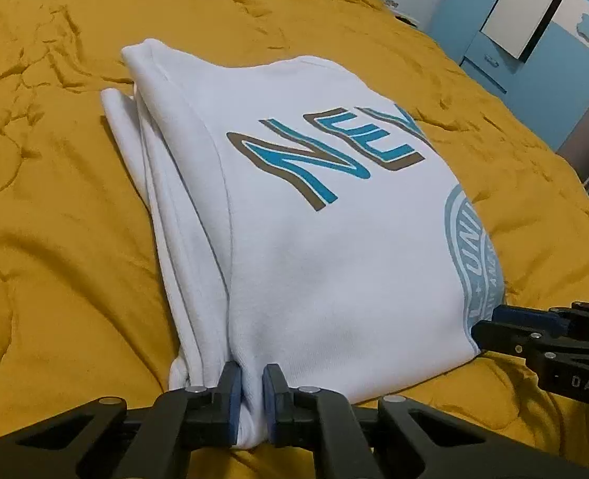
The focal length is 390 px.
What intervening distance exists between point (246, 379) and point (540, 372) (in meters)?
0.15

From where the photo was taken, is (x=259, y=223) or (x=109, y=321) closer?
(x=109, y=321)

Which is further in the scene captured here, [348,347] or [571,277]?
[571,277]

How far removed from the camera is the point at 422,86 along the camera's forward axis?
0.57 meters

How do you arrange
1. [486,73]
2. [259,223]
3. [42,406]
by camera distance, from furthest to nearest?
1. [486,73]
2. [259,223]
3. [42,406]

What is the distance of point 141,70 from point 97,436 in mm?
194

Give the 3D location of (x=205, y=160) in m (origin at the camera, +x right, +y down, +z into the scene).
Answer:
(-0.040, -0.037, 0.176)

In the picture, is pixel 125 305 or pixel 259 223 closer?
pixel 125 305

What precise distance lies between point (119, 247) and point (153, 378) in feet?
0.19

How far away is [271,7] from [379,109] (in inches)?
18.26

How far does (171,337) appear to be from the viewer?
5.68 inches

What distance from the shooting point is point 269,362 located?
13.6 centimetres

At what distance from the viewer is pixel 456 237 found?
0.733 feet

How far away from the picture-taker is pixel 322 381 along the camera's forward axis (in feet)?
0.47

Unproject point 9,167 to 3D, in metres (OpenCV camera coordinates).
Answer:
(-0.147, -0.043, 0.165)

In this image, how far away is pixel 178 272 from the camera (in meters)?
0.15

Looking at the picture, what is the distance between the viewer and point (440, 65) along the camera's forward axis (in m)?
0.81

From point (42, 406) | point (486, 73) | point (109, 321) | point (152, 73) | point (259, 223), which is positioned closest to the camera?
point (42, 406)

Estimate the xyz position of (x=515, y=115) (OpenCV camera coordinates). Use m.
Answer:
(1.136, -0.653, 1.717)

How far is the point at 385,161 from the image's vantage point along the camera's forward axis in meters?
0.25

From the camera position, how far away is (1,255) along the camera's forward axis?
0.13 meters

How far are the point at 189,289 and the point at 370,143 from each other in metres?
0.17

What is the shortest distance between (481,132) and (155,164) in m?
0.52
